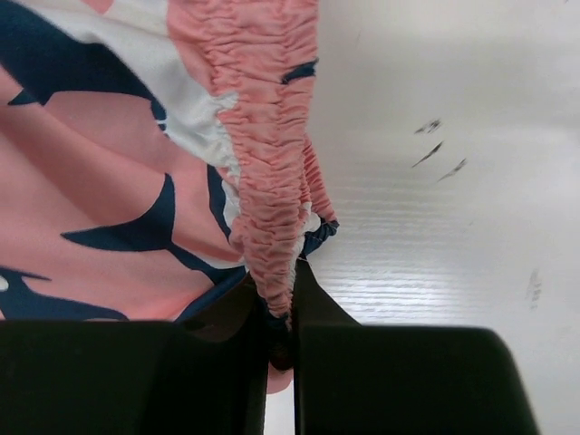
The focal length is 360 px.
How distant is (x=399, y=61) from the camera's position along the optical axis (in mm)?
140

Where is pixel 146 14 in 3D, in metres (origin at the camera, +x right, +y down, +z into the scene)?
(-0.049, -0.068, 0.121)

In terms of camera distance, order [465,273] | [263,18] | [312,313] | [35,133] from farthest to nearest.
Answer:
[465,273] → [35,133] → [263,18] → [312,313]

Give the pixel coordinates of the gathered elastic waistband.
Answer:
(267, 136)

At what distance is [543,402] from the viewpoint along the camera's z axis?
193 millimetres

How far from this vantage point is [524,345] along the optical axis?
182 mm

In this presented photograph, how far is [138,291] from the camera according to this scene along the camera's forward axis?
0.152 metres

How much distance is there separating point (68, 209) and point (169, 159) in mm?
45

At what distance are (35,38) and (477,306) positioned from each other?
21.1cm

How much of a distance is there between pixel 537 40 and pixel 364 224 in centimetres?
9.9

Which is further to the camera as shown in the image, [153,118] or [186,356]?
[153,118]

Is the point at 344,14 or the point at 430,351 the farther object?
the point at 344,14

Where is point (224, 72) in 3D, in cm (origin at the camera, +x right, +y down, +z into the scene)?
(-2.2, -4.4, 11.2)

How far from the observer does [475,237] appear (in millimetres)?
163

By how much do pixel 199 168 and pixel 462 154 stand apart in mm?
109

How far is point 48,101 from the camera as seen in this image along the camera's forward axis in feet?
0.424

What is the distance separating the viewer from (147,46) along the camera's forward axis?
0.397ft

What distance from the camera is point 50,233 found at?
0.143 metres
